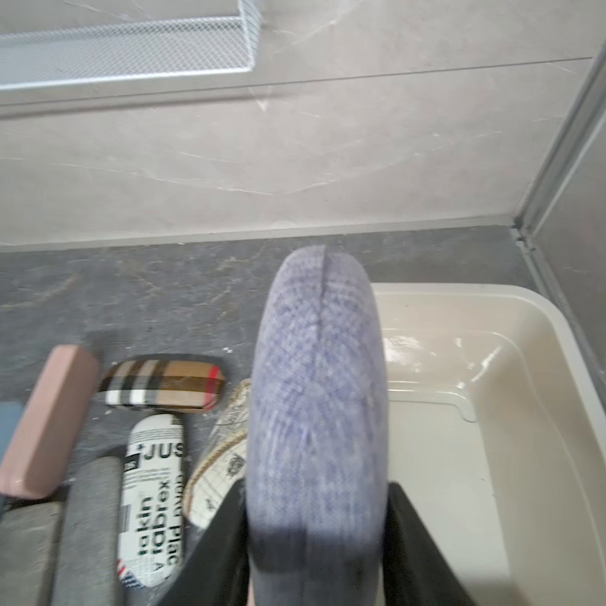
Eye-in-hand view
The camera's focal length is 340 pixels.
Give me the depth of the pink case.
a) 0.356 m
b) 0.590 m
Answer: a) 0.356 m
What's the pink case's width?
a) 0.046 m
b) 0.064 m
c) 0.128 m
d) 0.091 m
Answer: b) 0.064 m
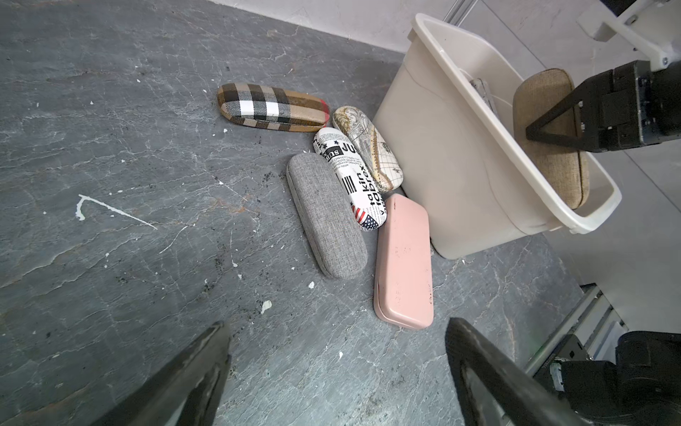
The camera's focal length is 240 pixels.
Give me the depth of the pink case located at (403, 287).
a) 0.281 m
b) 0.146 m
Answer: a) 0.281 m
What's the grey case located at (330, 225)'s width?
a) 0.127 m
b) 0.029 m
c) 0.061 m
d) 0.014 m
Answer: c) 0.061 m
